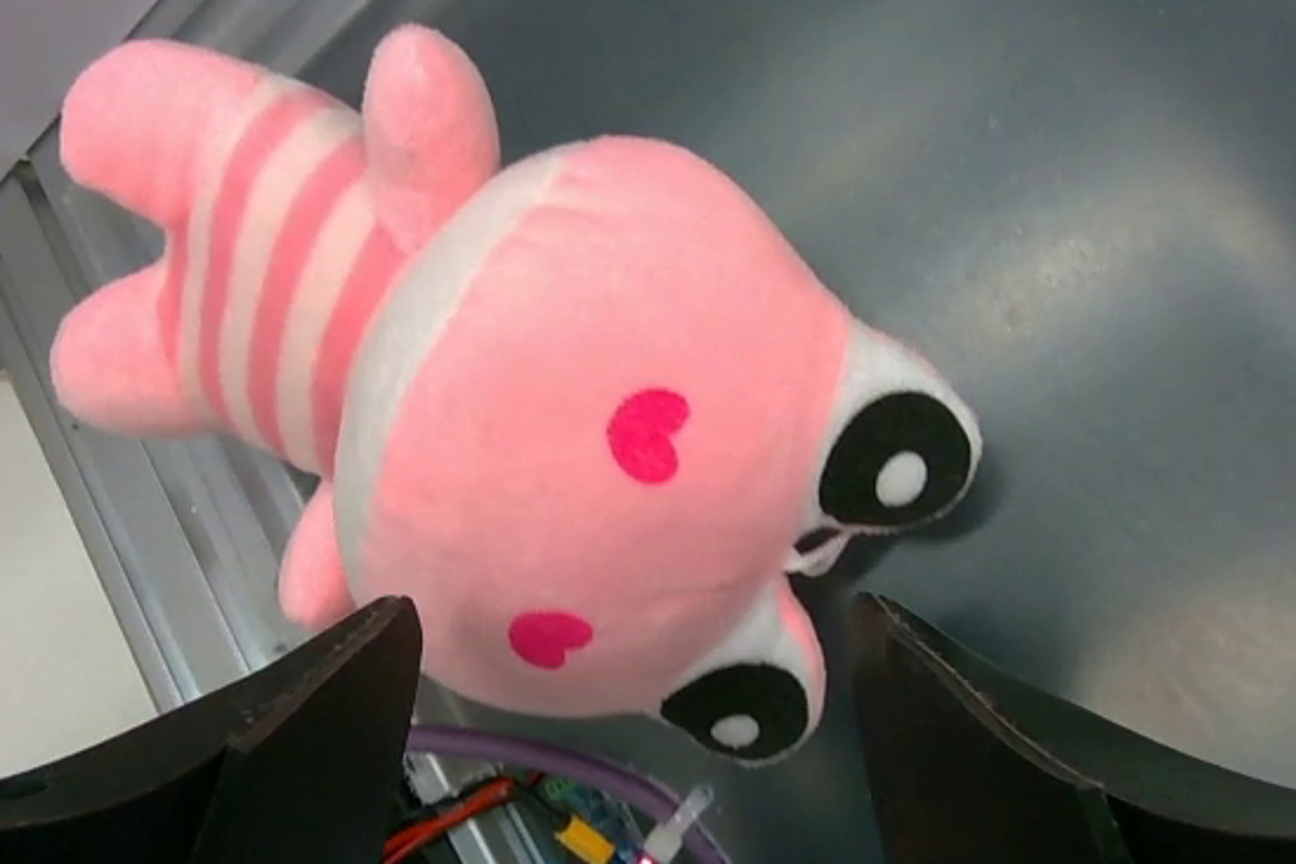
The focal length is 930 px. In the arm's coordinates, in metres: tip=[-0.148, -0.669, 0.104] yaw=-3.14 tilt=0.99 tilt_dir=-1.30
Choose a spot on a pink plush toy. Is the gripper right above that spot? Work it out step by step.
Pink plush toy: pixel (289, 199)
Where the gripper would land: (654, 616)
Offset right in the picture ≈ -0.073 m
Offset up in the picture ≈ 0.082 m
Picture right, in the arm's axes = (cos(yaw), sin(yaw)) = (cos(-3.14), sin(-3.14)) = (-1.000, -0.002)
Picture up, in the arm's axes = (-sin(yaw), cos(yaw)) = (0.002, -1.000)
Move = offset right × picture right + offset up × picture up = -0.073 × (-1.000, -0.002) + 0.082 × (0.002, -1.000) = (0.073, -0.082) m
Target = tip + move = (-0.148, -0.669) + (0.073, -0.082) = (-0.075, -0.751) m
Distance to move = √(0.073² + (-0.082)²) = 0.110 m
Lined up (within 0.02 m)? 0.110 ≥ 0.02, so no
